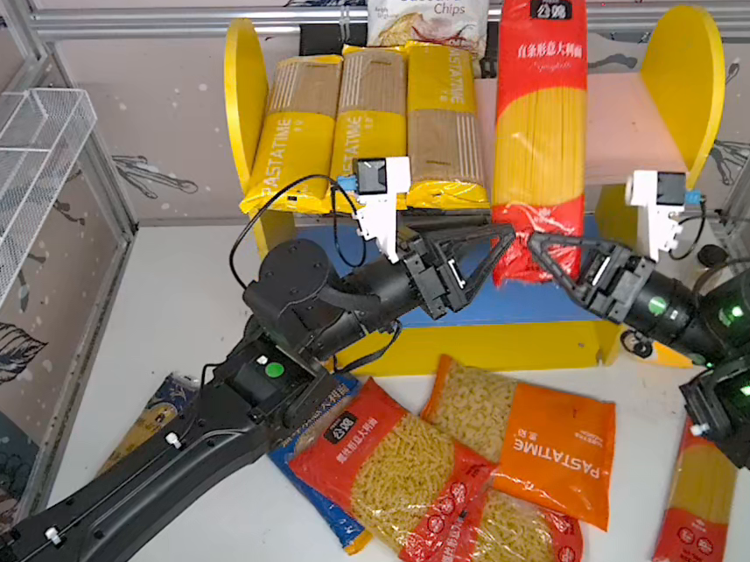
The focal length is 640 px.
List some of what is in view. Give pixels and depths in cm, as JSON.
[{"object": "white wire mesh basket", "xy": [30, 158], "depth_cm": 90.1}]
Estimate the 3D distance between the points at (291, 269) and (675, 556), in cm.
64.7
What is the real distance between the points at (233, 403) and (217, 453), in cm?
4.2
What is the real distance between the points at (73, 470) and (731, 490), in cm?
93.2
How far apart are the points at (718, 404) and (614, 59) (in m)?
0.672
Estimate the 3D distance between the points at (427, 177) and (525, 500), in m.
0.472
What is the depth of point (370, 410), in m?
0.909
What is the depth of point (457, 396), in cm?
94.6
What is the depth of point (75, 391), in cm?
105.8
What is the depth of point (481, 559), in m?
0.792
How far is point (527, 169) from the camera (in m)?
0.596
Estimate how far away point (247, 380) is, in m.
0.526
